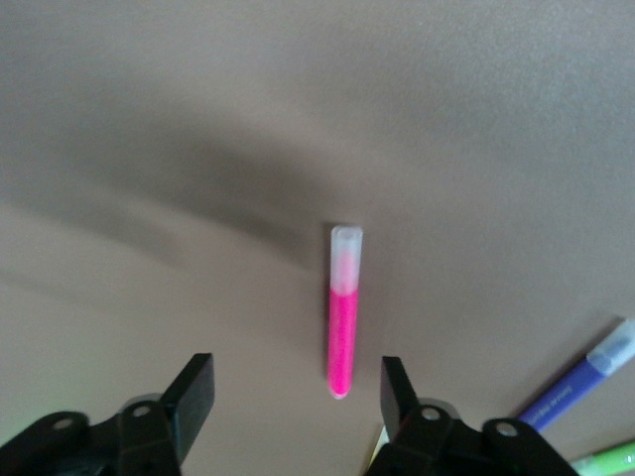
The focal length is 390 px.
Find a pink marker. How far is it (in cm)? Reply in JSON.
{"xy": [343, 315], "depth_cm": 22.2}
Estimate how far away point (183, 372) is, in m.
0.138
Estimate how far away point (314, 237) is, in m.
0.199
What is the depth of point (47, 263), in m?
0.218
